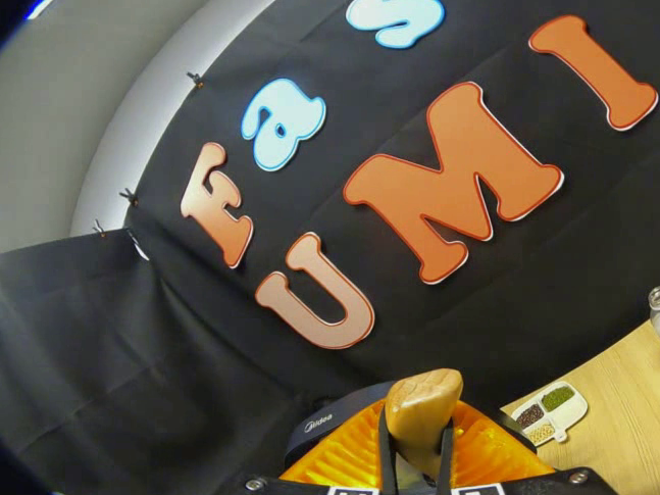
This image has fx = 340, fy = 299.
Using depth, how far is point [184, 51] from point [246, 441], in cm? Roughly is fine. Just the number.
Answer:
137
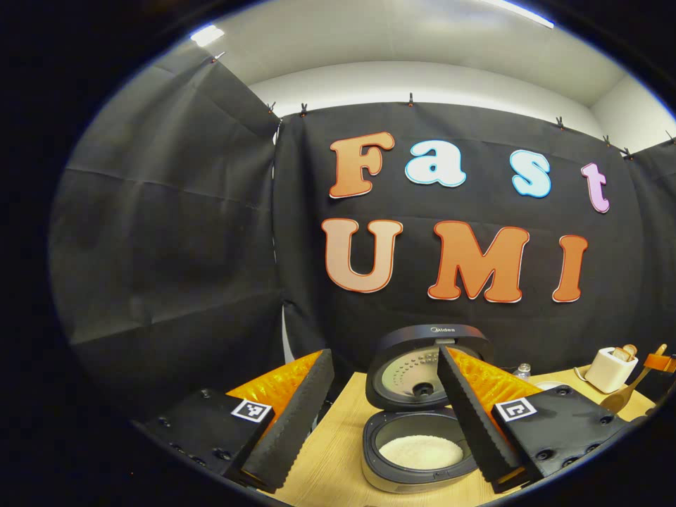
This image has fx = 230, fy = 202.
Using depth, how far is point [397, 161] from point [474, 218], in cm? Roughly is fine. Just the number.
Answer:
39
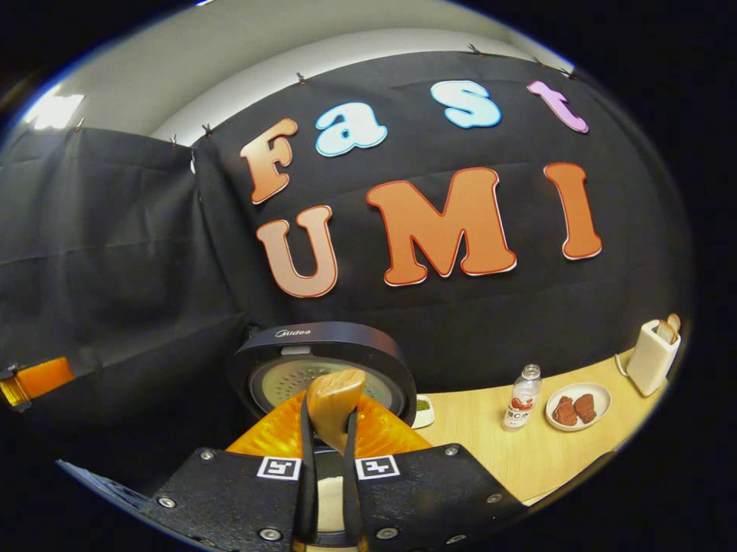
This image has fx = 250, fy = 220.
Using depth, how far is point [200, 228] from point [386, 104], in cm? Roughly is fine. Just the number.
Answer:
77
